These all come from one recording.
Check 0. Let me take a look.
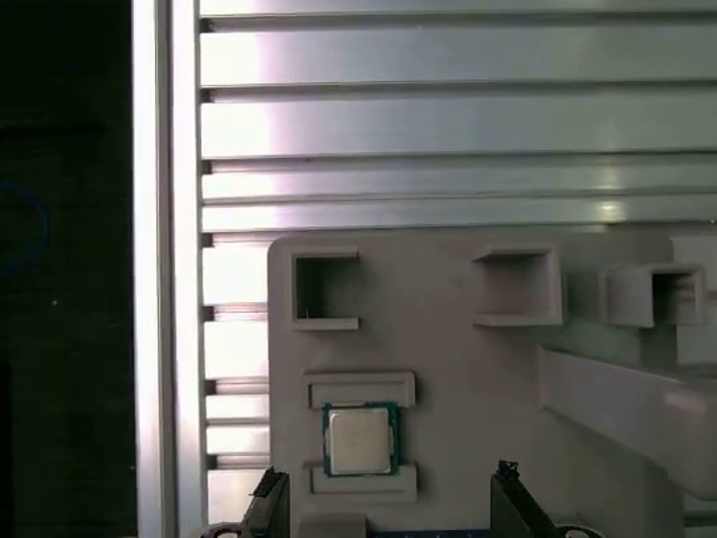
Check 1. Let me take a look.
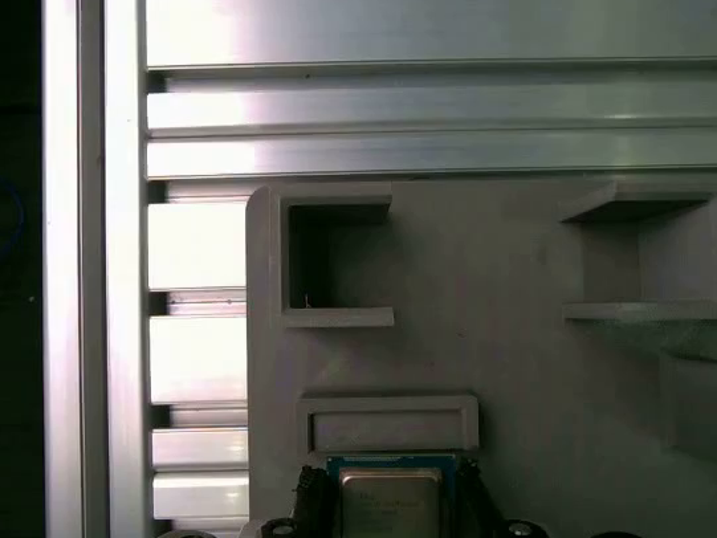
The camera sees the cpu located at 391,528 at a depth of 14.0 cm.
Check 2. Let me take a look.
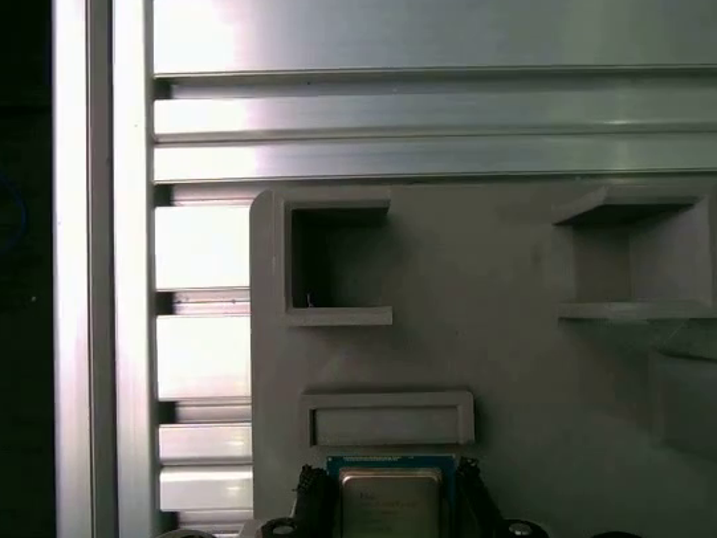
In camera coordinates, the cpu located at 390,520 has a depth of 14.2 cm.
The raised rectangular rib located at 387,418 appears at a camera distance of 17.3 cm.
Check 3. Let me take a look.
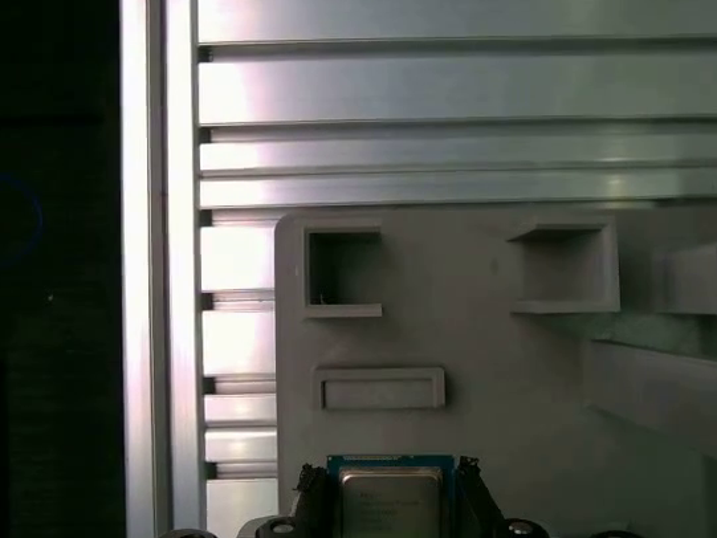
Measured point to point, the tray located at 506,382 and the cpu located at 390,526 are 11.6 cm apart.
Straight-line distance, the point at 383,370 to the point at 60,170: 112.0 cm.
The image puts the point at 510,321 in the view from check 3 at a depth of 24.2 cm.
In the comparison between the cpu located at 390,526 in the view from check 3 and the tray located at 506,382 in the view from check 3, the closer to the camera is the cpu.
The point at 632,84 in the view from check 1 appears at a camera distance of 19.1 cm.
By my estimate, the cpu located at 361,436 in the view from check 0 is 25.9 cm from the camera.
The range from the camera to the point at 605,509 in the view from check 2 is 18.2 cm.
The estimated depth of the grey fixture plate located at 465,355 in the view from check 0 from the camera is 27.6 cm.
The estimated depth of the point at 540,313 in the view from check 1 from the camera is 17.9 cm.
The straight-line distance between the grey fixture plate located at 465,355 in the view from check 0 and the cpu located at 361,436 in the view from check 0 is 6.9 cm.
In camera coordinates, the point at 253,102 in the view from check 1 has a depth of 19.0 cm.
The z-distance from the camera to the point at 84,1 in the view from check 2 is 19.7 cm.
